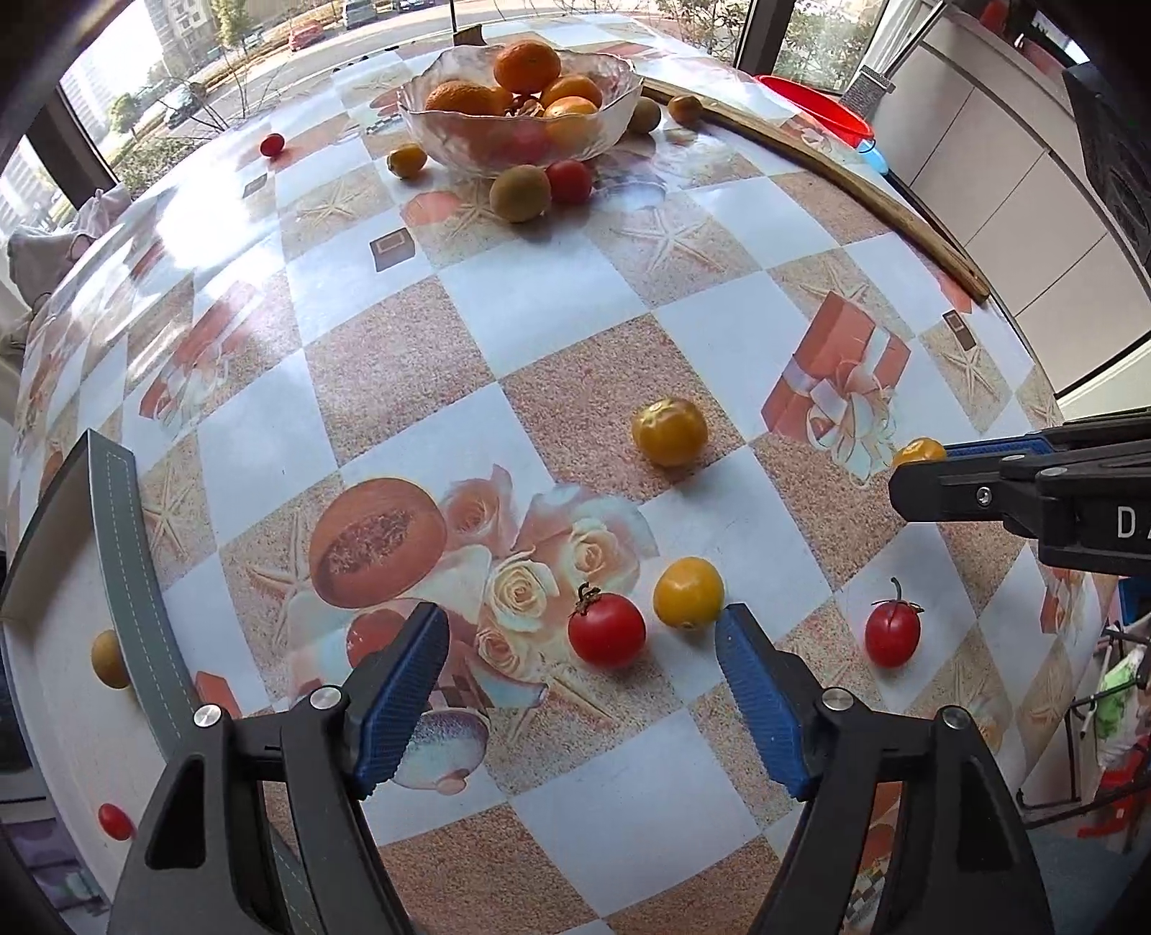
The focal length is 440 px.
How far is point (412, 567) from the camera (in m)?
0.137
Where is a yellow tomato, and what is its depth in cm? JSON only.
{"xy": [689, 592], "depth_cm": 12.3}
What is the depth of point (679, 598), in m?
0.123
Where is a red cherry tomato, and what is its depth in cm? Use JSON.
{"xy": [605, 628], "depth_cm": 11.9}
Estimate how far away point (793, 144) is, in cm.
19.7
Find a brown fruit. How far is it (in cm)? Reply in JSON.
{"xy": [521, 193], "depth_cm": 15.8}
